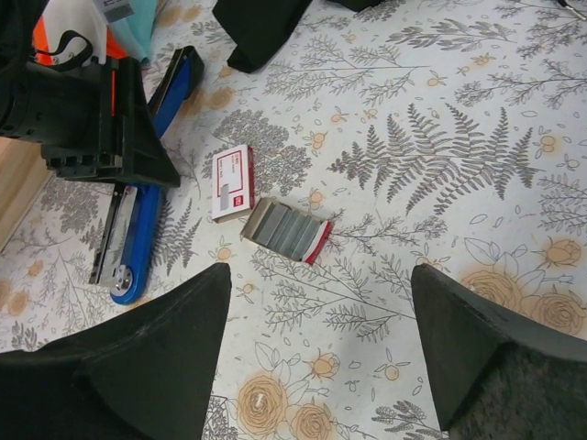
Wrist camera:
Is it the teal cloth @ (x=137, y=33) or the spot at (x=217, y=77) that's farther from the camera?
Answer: The teal cloth @ (x=137, y=33) is deeper.
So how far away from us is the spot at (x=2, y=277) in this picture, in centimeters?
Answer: About 47.3 centimeters from the camera.
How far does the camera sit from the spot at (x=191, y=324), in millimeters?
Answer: Maybe 108 millimeters.
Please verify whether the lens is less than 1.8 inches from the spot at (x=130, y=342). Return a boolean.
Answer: false
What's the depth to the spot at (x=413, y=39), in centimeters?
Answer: Approximately 35.5 centimeters.
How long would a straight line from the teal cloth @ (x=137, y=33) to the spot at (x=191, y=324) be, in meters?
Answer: It comes to 0.525 meters.
